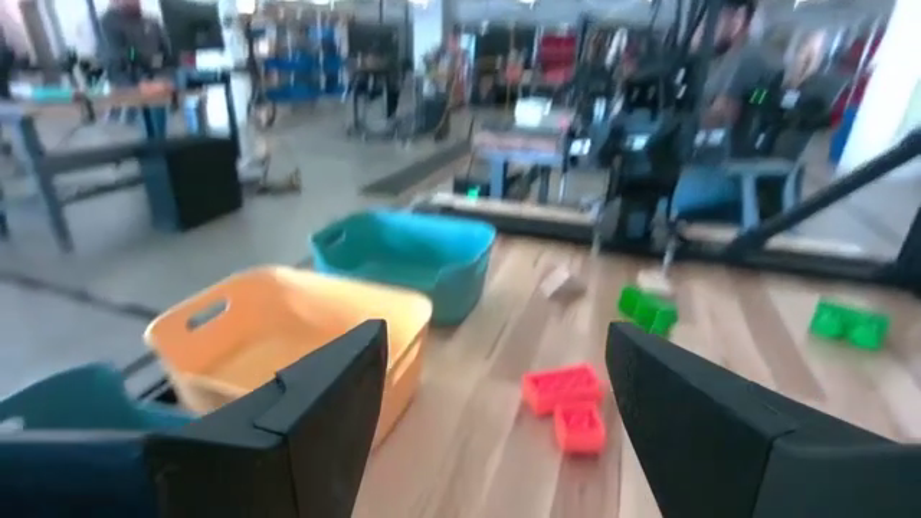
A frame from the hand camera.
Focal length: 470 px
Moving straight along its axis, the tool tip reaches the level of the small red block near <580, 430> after 20 cm.
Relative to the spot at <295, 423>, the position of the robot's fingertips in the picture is higher.
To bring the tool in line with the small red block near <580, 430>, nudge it right.
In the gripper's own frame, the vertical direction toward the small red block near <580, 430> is down.
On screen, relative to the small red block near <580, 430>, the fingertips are higher.
